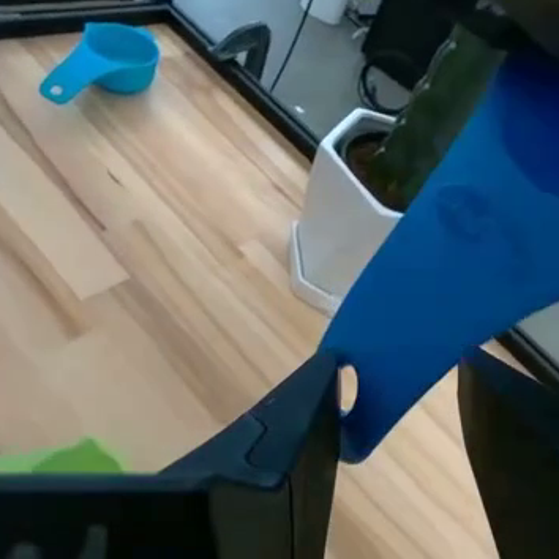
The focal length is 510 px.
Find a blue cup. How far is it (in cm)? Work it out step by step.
Position in the image: (112, 60)
Endpoints: (59, 65), (159, 51)
Size in pixels = √((159 - 59)² + (65 - 51)²) = 101 px
Actual size ≈ 9.9 cm
Distance = focal length × actual size / size in pixels = 510 × 9.9 / 101 = 50.0 cm
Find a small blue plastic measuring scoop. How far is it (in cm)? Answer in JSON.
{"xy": [529, 218], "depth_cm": 7.7}
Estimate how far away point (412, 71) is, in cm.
257.9
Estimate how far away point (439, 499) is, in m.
0.40
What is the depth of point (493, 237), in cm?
8.0
